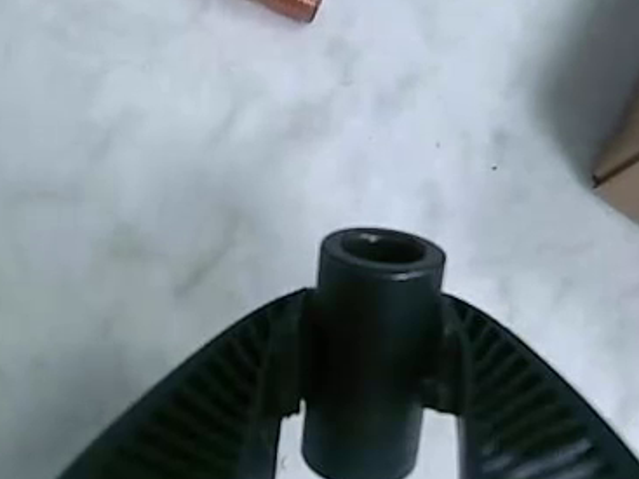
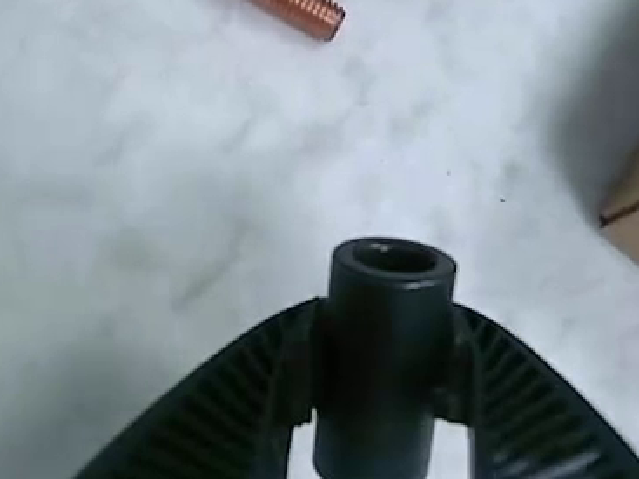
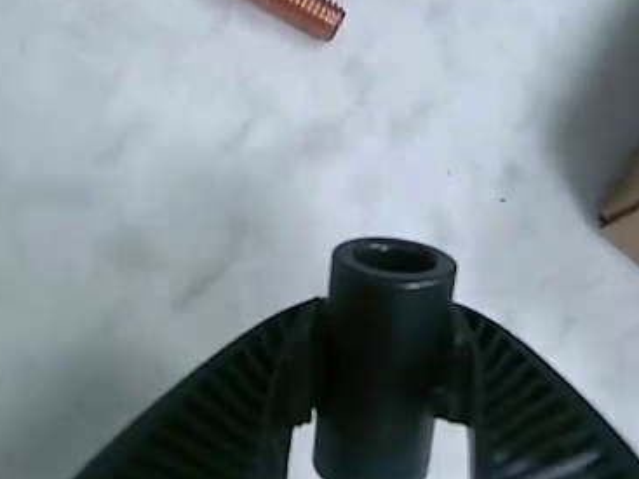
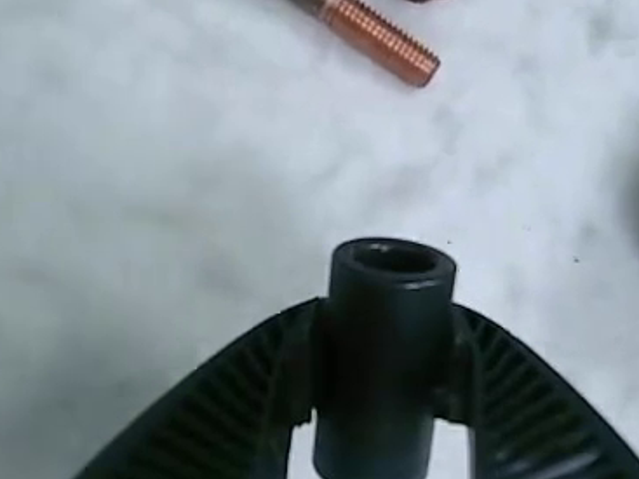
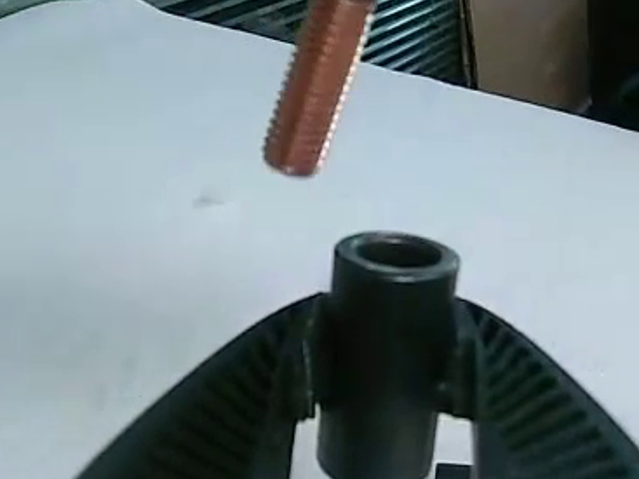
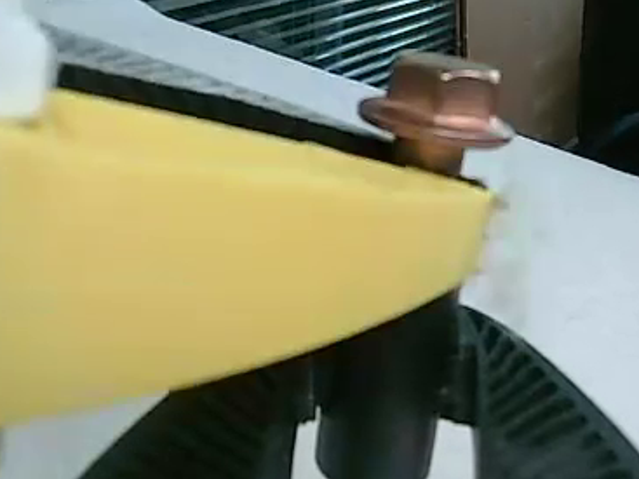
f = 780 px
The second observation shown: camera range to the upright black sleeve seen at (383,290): 111 millimetres.
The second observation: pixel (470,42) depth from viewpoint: 185 millimetres.
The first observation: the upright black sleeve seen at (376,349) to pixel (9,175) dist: 85 millimetres.
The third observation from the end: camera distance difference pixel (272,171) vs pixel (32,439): 23 millimetres.
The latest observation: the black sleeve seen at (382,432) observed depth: 120 millimetres.
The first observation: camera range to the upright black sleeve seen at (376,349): 115 millimetres.
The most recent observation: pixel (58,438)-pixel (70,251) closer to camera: Pixel (70,251).
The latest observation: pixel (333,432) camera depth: 124 millimetres.
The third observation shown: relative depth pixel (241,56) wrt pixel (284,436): 63 millimetres.
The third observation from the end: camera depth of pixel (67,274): 152 millimetres.
